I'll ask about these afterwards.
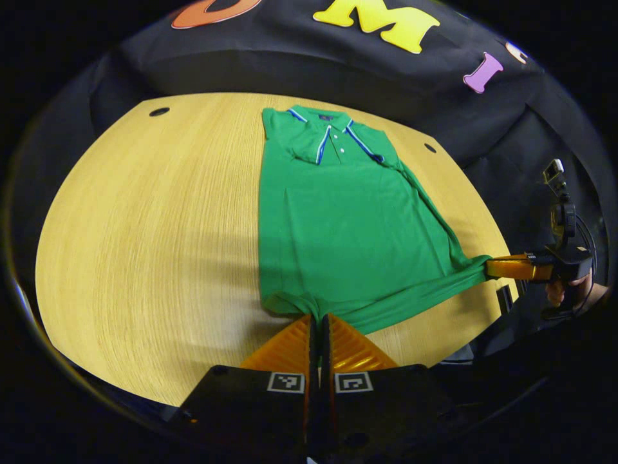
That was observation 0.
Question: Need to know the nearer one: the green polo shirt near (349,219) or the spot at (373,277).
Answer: That would be the spot at (373,277).

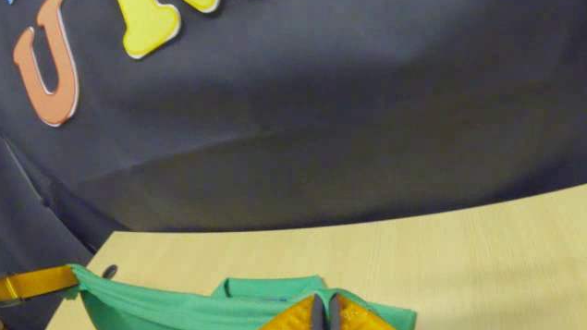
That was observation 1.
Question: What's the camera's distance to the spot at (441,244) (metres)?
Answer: Roughly 0.324 m from the viewpoint.

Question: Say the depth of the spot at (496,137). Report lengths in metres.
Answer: Depth: 0.270 m.

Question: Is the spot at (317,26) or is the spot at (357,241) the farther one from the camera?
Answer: It would be the spot at (357,241).

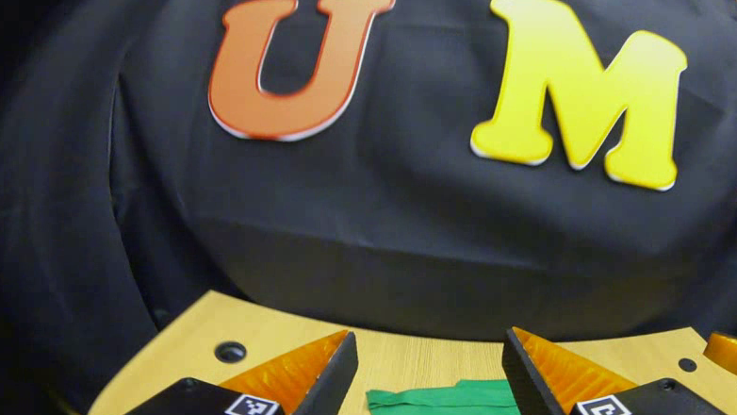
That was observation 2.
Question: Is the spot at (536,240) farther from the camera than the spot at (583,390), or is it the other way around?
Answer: That's the spot at (536,240).

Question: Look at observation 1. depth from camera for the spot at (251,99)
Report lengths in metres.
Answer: It's 0.332 m away.

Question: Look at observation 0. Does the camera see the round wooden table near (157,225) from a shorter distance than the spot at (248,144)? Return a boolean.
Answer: True

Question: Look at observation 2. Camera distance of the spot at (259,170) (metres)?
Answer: The spot at (259,170) sits about 0.439 m away.

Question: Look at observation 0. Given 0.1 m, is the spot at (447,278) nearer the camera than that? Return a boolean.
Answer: False

